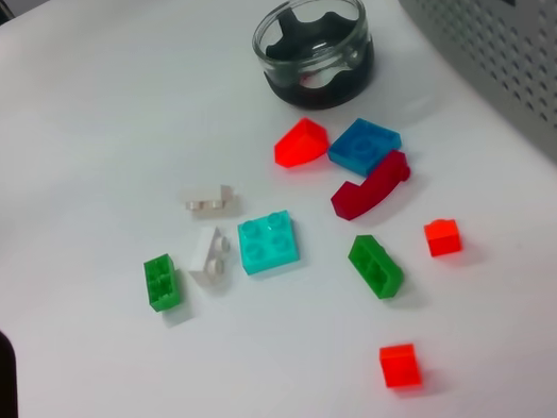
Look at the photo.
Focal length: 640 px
Is the width of the blue block at (267,237) above 2 cm?
yes
